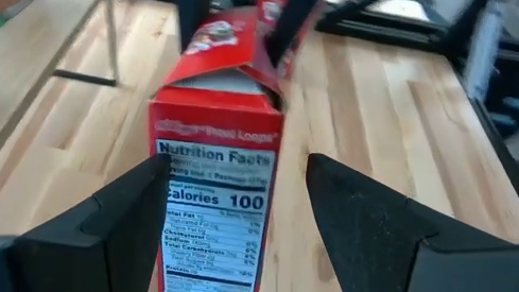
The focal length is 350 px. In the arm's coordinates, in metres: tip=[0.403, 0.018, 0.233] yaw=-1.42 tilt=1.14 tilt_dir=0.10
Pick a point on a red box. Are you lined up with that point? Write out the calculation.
Red box: at (217, 117)
Going straight down, the gripper lands at: (243, 170)
Offset right in the picture: about -0.010 m
Offset up in the picture: about 0.006 m
Picture right, in the arm's axes = (cos(yaw), sin(yaw)) = (cos(-1.42), sin(-1.42)) = (0.150, -0.989)
Picture up, in the arm's axes = (-sin(yaw), cos(yaw)) = (0.989, 0.150)
Move = offset right * picture right + offset up * picture up = -0.010 * (0.150, -0.989) + 0.006 * (0.989, 0.150) = (0.004, 0.011) m
New position = tip + move = (0.403, 0.018) + (0.004, 0.011) = (0.407, 0.029) m
Length of the move = sqrt(0.004^2 + 0.011^2) = 0.012 m
Lined up (within 0.02 m)? 0.012 < 0.02, so yes
